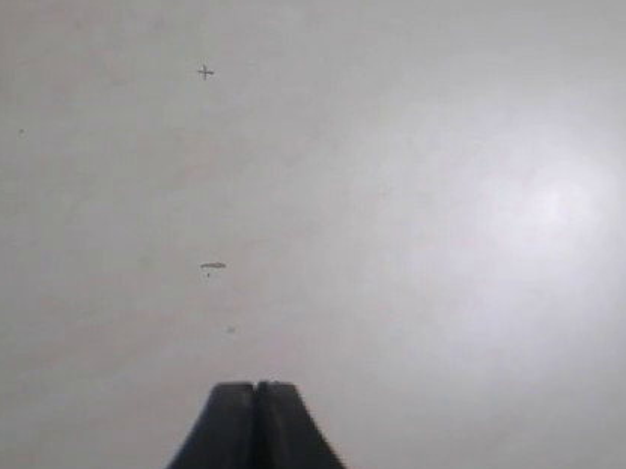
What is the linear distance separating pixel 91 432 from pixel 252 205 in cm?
13.9

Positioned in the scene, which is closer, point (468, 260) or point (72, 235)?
point (72, 235)

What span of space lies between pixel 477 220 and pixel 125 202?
0.762 ft

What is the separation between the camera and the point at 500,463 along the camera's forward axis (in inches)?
16.58

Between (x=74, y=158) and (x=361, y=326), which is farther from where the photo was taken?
(x=361, y=326)

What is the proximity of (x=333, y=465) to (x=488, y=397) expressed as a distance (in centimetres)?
36.0

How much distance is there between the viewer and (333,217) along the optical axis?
40.7 cm

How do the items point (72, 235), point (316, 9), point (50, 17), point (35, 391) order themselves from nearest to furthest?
point (35, 391), point (72, 235), point (50, 17), point (316, 9)

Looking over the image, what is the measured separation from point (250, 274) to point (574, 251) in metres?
0.256

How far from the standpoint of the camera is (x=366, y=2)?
476 millimetres

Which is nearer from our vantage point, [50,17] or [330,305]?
[50,17]

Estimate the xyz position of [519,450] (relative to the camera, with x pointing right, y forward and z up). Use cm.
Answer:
(11.7, 43.3, -12.3)

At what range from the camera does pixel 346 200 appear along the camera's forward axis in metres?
0.417

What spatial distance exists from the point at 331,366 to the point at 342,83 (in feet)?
0.557

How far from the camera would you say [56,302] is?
30.6 cm

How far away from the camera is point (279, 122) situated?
15.98 inches

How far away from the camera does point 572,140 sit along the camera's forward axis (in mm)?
556

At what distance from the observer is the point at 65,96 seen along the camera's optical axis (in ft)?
1.105

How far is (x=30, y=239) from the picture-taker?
0.308 meters

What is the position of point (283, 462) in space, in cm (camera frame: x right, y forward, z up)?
(-0.4, 9.0, -2.8)

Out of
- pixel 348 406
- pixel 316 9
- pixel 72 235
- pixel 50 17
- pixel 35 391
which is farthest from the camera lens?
pixel 316 9

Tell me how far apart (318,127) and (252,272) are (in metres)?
0.103

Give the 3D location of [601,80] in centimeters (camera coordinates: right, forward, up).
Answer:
(22.3, 60.3, 12.0)
